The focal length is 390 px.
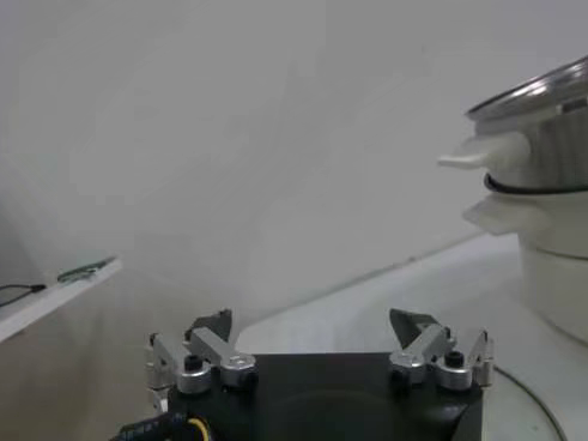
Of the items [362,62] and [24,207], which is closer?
[362,62]

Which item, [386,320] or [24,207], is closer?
[386,320]

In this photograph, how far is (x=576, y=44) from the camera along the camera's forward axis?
1.993ft

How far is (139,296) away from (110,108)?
1.107 ft

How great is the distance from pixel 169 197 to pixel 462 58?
53.4 centimetres

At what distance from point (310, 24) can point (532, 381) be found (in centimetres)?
56.2

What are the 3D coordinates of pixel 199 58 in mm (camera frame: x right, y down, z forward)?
(-155, -265, 642)

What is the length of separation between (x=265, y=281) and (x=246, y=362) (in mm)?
551

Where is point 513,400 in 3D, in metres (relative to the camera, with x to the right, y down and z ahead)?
(0.174, 0.143, 0.310)

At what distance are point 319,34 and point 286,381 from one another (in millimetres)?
592

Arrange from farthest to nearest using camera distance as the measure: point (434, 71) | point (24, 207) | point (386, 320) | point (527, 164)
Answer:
point (24, 207), point (434, 71), point (386, 320), point (527, 164)

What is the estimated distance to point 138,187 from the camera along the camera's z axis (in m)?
0.688

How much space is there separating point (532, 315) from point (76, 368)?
30.81 inches

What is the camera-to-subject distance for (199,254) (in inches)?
27.77

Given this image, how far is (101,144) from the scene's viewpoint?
0.677 m

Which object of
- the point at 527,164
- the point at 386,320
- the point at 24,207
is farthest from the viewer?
the point at 24,207

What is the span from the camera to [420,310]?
1.674 feet

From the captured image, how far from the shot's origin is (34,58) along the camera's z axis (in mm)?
655

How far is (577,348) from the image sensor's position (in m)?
0.336

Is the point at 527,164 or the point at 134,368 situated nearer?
the point at 527,164

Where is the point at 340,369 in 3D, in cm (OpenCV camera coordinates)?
(1.9, 6.2, 16.4)

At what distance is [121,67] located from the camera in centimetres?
65.1

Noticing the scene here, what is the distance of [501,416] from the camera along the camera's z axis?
11.80 inches
